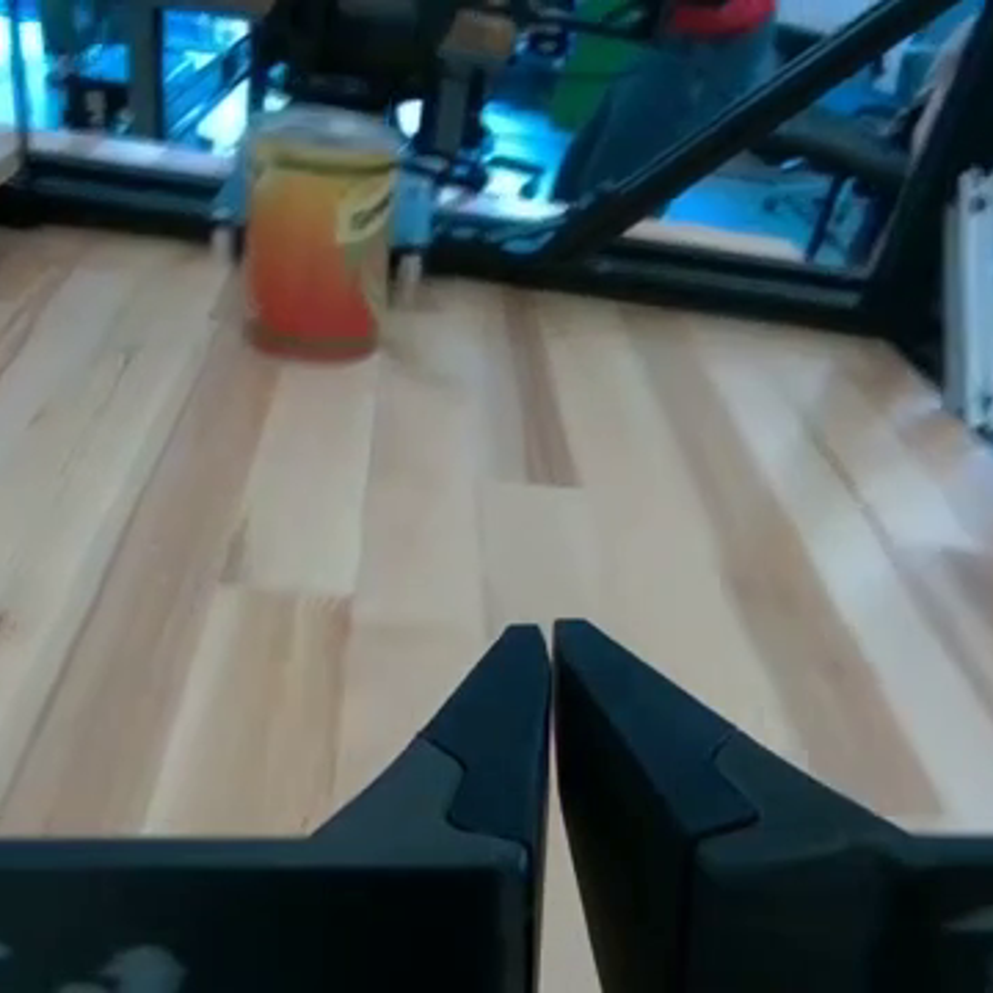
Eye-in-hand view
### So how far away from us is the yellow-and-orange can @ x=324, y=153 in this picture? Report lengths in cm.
about 37 cm

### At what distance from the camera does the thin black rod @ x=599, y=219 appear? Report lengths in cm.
about 53 cm

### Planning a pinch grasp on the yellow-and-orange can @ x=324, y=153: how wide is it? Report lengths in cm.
about 6 cm

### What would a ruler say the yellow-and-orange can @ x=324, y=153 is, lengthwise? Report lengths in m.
about 0.11 m

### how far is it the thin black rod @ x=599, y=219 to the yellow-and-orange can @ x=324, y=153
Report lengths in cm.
about 21 cm

